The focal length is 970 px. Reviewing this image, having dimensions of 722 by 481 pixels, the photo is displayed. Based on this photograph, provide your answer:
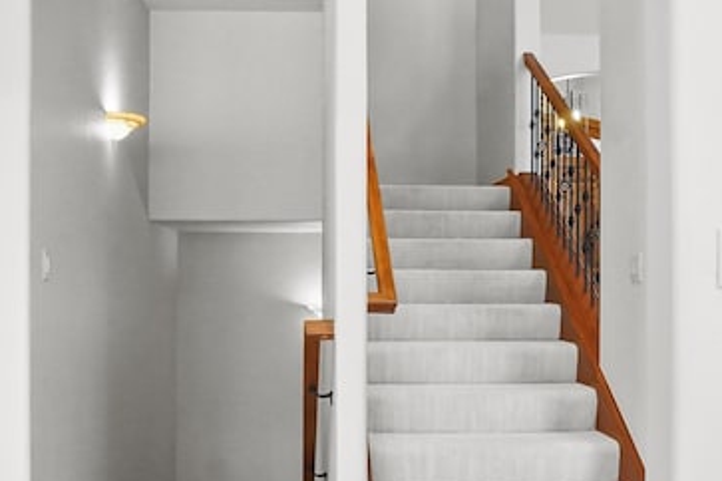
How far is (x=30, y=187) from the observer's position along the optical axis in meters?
3.55

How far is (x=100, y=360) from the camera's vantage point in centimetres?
484

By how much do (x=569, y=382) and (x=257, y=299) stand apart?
12.1ft

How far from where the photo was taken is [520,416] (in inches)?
177

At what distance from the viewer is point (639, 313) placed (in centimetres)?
383

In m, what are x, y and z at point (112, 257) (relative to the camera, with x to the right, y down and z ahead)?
(-1.35, 0.09, 5.24)

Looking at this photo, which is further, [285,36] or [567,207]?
[285,36]

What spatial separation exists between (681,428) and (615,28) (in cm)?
269

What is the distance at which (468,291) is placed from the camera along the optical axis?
17.5 ft

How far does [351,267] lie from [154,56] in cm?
363

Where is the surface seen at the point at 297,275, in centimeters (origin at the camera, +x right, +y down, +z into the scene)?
(-53, 29, 800)

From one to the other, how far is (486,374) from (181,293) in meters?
3.81

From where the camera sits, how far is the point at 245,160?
272 inches

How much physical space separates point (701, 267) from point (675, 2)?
49 centimetres

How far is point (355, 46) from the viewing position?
149 inches

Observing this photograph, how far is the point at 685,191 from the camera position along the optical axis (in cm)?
179

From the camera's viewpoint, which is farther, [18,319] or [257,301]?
[257,301]

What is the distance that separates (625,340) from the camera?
4.03 m

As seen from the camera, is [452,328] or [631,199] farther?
[452,328]

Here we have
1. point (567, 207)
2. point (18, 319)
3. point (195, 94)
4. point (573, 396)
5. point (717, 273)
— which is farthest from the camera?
point (195, 94)

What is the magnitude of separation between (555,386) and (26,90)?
2.74m

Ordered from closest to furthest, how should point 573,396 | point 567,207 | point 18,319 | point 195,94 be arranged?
point 18,319 → point 573,396 → point 567,207 → point 195,94

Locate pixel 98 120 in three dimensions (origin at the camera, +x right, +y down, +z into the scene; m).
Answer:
(-1.32, -0.60, 4.86)
